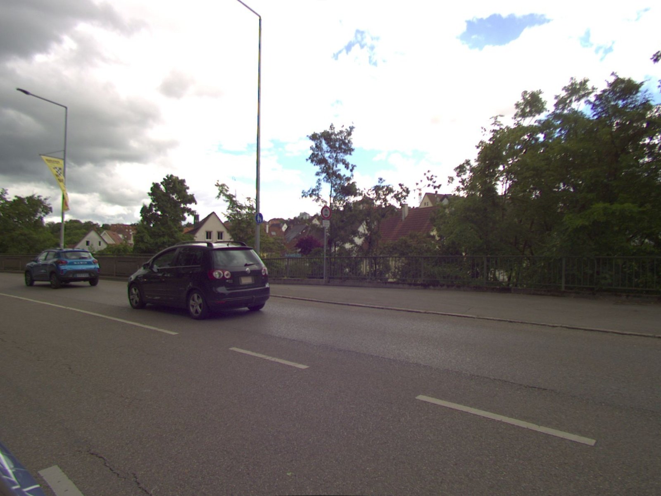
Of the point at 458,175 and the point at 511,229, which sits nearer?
the point at 511,229

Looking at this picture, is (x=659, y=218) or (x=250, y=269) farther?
(x=659, y=218)

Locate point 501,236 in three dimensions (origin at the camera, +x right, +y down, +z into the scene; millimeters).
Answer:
(7161, -488, 17387)

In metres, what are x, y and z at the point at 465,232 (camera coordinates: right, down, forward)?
(5.20, -0.56, 15.92)

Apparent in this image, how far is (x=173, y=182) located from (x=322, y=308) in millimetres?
24447

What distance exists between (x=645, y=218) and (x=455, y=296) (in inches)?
231

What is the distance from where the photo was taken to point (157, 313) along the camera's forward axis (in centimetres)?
925

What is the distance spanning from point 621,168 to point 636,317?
639 cm

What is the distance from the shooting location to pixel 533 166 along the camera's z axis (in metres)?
13.7

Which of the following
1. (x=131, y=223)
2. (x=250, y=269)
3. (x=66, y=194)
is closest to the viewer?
(x=250, y=269)

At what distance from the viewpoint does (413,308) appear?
370 inches

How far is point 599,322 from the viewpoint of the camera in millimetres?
7552

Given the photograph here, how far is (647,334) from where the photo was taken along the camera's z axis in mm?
6503

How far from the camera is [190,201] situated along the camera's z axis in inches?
1264

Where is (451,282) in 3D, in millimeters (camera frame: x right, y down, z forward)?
(4604, 1262, 15817)

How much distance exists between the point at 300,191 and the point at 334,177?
212 cm

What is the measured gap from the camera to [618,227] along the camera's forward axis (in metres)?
12.6

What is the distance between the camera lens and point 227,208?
86.4 feet

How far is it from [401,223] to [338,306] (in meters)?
39.3

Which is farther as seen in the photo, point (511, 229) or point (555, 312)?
point (511, 229)

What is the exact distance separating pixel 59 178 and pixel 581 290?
2789cm

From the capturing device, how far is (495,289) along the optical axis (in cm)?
1369

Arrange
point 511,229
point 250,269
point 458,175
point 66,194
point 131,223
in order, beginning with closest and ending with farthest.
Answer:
point 250,269, point 511,229, point 458,175, point 66,194, point 131,223
